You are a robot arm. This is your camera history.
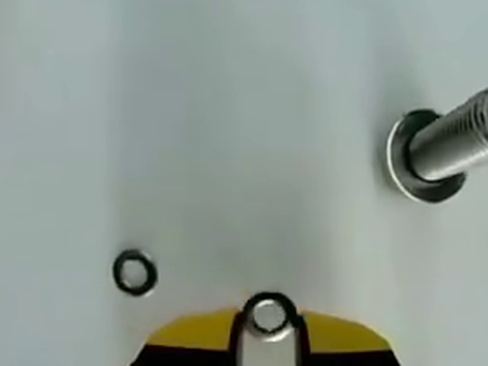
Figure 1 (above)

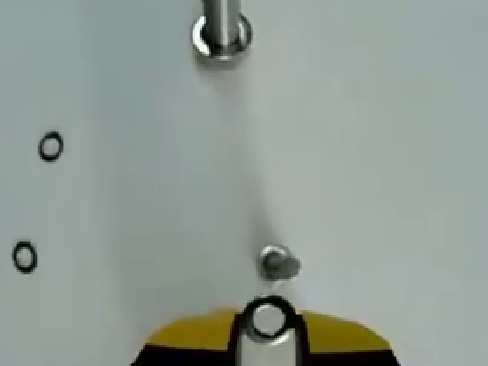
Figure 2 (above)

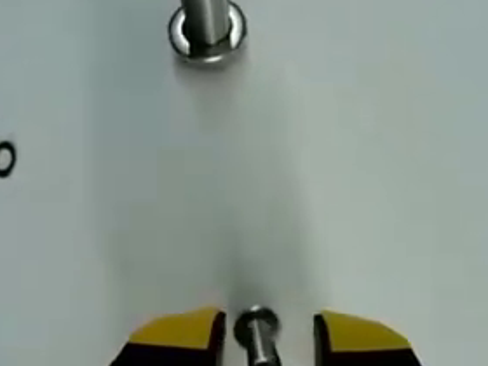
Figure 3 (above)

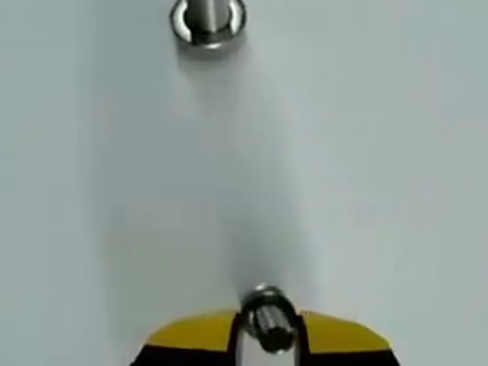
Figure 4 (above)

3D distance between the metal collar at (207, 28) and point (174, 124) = 4.6 cm.
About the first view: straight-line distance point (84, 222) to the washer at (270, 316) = 8.4 cm.
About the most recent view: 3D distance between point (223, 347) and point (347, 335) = 3.3 cm.
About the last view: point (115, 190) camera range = 15.9 cm.
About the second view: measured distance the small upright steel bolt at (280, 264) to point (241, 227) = 2.8 cm.
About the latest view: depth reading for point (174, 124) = 16.5 cm.
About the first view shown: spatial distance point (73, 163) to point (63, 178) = 0.8 cm.
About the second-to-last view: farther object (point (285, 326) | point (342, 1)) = Point (342, 1).
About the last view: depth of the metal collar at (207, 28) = 15.3 cm.
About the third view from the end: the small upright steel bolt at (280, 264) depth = 19.1 cm.
